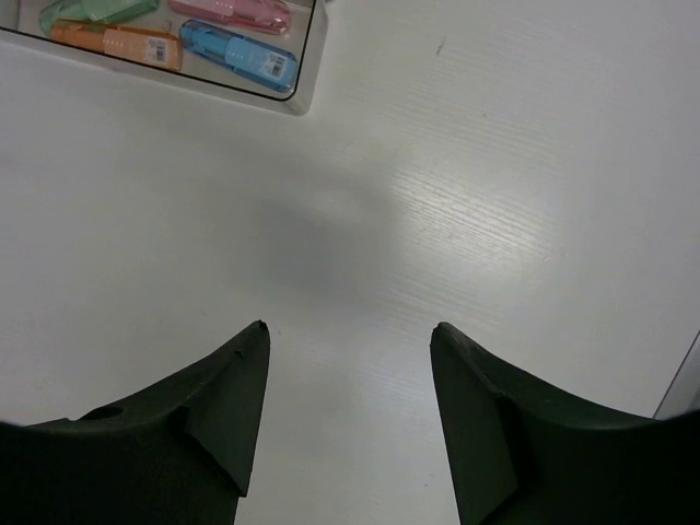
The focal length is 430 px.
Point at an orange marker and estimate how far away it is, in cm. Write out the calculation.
Position in the image: (154, 48)
Endpoints: (53, 25), (181, 54)
Size in the image = √((181 − 53)² + (54 − 25)²) = 131 px
Physical size ≈ 8.7 cm
Distance = focal length × physical size ÷ size in the image = 430 × 8.7 ÷ 131 = 28.6 cm
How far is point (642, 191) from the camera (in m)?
0.319
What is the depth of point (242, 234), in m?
0.336
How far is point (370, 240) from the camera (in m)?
0.333
